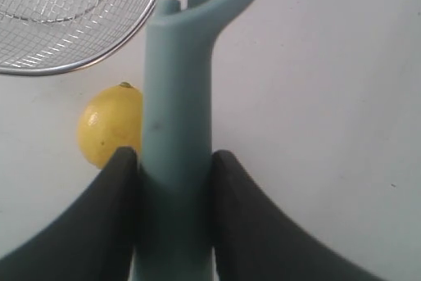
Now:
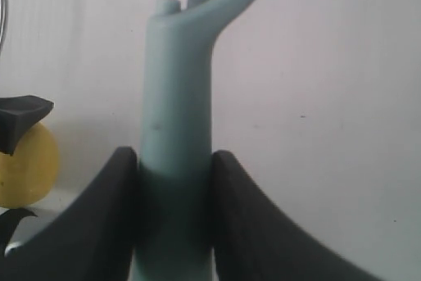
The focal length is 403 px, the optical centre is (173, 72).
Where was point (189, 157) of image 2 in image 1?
moved
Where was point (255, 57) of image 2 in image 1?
[370, 109]
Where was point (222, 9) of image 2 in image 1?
moved
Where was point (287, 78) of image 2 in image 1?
[396, 141]
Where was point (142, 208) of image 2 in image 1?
on the gripper
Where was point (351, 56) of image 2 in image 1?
out of view
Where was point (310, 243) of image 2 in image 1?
on the gripper
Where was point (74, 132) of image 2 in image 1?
hidden
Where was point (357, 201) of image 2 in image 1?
out of view
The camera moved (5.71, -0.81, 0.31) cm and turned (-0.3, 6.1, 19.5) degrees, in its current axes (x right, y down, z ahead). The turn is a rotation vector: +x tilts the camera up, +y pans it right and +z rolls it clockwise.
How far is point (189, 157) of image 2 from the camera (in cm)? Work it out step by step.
Match in image 1: it moved, so can't triangulate
Depth: about 10.2 cm
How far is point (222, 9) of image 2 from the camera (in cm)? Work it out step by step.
Match in image 1: it moved, so can't triangulate
Depth: about 10.6 cm
